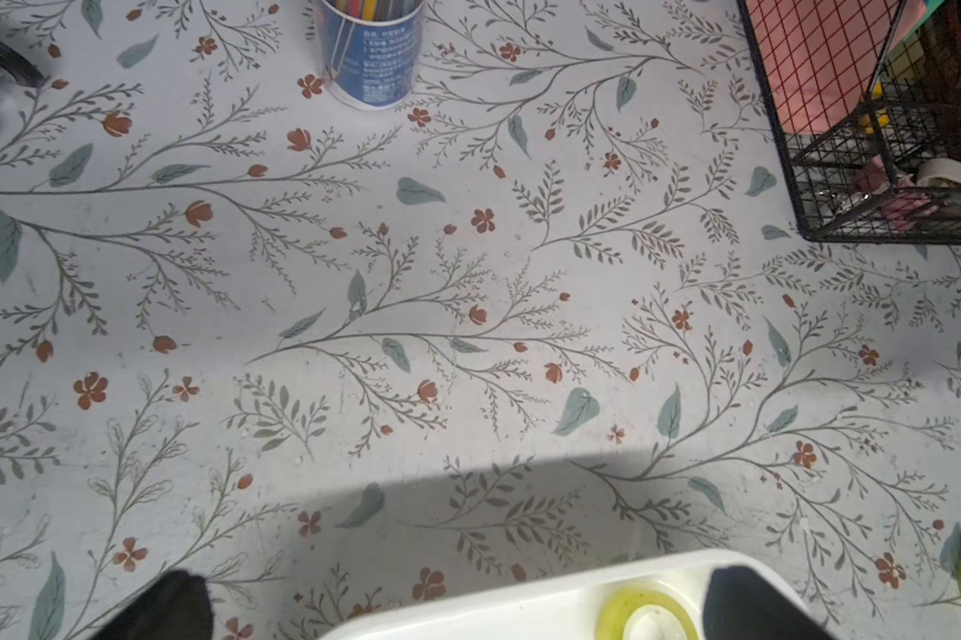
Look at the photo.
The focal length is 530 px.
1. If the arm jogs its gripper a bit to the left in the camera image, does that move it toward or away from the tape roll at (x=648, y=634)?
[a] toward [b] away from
b
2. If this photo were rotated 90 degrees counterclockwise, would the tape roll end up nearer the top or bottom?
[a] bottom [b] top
b
